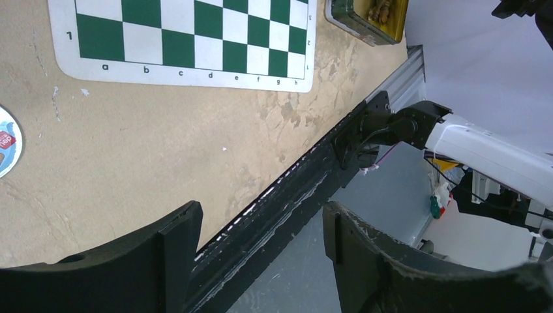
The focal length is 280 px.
For alignment with the board at x=237, y=44, the direction of travel is left.
The board at x=237, y=44 lies ahead of the gripper tips, along the gripper axis, by 26.8 cm.
